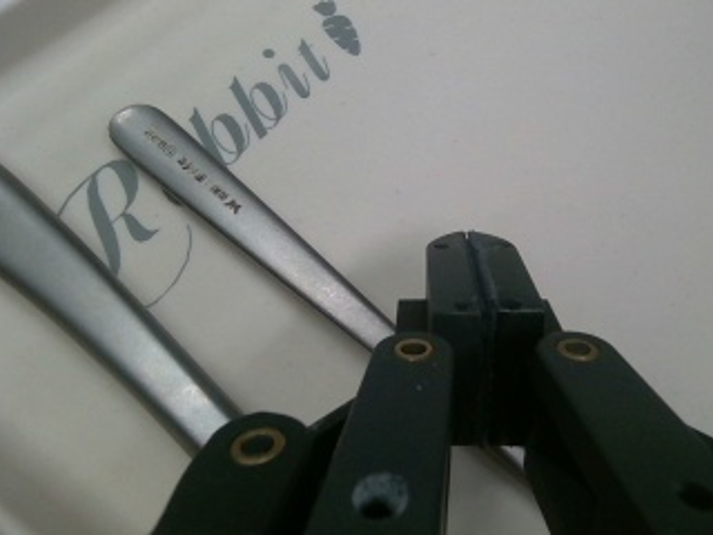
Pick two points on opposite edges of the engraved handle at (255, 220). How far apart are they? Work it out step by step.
Actual size ≈ 1.0 cm
Opposite edges: (237, 242), (267, 208)
Size in the image = √((267 − 237)² + (242 − 208)²) = 45 px
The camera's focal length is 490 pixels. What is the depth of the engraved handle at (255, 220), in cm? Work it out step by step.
Depth = focal length × actual size / size in the image = 490 × 1.0 / 45 = 10.9 cm
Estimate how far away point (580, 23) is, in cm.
15.5
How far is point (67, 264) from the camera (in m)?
0.096
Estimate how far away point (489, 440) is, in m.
0.084
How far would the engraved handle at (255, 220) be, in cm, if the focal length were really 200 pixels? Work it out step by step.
Depth = focal length × actual size / size in the image = 200 × 1.0 / 45 = 4.4 cm
